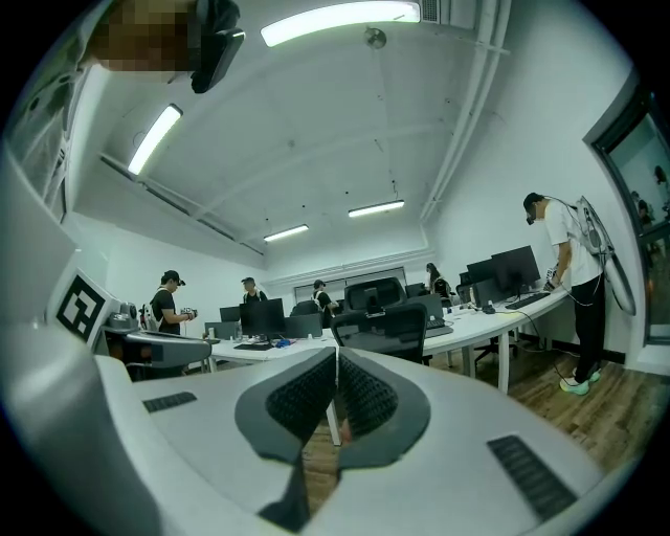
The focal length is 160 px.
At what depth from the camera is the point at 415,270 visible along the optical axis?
4.101 m

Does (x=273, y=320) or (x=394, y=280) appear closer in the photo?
(x=394, y=280)

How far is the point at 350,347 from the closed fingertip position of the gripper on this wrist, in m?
0.833

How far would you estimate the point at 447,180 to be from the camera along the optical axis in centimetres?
236.8

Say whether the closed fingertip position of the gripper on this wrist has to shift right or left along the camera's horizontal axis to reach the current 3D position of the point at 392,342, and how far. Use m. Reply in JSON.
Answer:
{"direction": "right", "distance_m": 0.306}

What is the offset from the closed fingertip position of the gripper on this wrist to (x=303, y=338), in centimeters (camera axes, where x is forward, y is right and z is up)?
(145.2, -34.5, -68.8)

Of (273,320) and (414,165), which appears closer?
(273,320)

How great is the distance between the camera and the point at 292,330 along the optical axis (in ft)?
5.201

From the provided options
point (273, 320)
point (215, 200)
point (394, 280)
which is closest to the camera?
point (394, 280)

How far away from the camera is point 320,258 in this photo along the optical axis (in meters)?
4.767

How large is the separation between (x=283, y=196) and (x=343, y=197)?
1417 millimetres

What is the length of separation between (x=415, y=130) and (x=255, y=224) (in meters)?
4.261

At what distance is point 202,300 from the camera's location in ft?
9.634

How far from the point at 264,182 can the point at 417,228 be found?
4019 mm

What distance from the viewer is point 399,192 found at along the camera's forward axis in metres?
3.553

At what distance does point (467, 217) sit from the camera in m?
2.306

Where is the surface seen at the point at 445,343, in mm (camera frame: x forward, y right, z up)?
(753, 624, -436)

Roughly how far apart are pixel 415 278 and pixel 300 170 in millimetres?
3831

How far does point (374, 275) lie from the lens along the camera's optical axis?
449.8 cm

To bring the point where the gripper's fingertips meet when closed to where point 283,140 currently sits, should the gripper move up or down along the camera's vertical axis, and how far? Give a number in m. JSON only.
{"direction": "up", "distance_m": 2.080}

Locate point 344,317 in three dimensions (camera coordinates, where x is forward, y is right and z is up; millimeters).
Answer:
(816, 44, -264)

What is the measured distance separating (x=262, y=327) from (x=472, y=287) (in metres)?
2.210

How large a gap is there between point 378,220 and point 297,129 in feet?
10.510

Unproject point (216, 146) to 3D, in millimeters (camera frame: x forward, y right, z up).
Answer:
(1782, -1925, 1953)

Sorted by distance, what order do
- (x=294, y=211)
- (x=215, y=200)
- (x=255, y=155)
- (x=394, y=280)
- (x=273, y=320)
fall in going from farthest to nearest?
(x=294, y=211) > (x=215, y=200) > (x=255, y=155) > (x=273, y=320) > (x=394, y=280)

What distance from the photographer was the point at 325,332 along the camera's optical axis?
178.6 centimetres

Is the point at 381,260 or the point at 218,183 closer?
the point at 218,183
